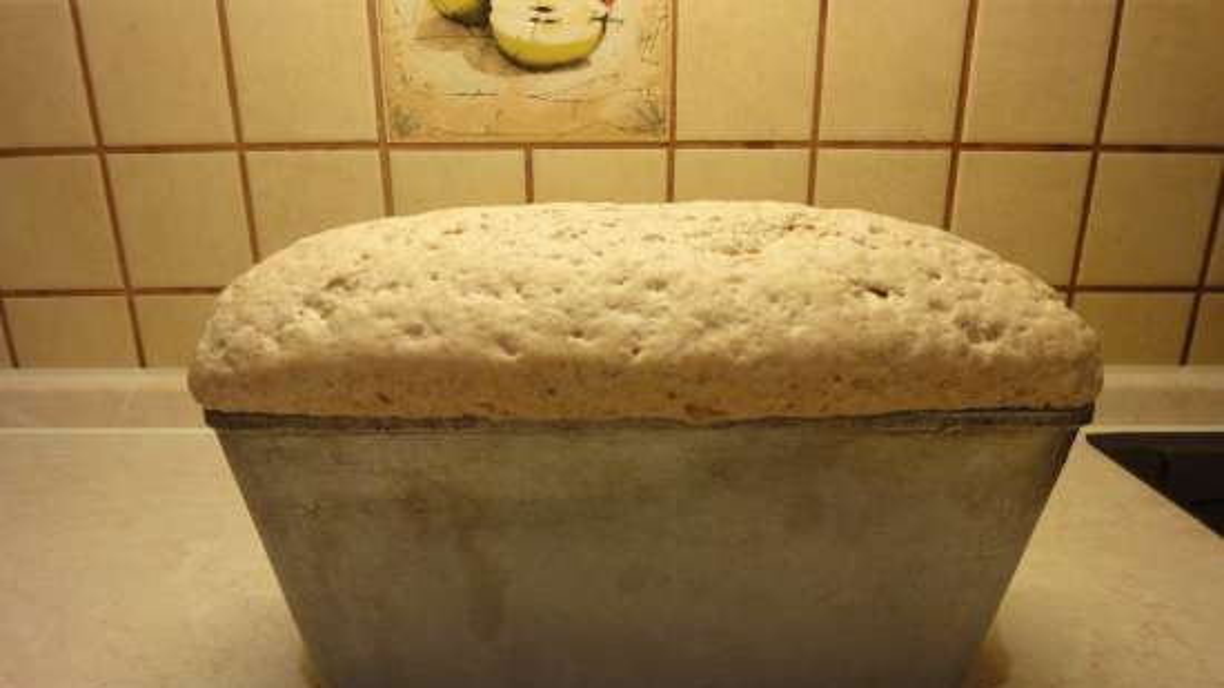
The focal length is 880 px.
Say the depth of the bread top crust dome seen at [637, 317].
29.5 cm
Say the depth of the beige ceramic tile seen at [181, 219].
53.8 cm
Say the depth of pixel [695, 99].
51.2 cm
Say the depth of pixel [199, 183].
53.1 cm
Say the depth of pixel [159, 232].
54.0 cm
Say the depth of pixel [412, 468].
29.6 cm
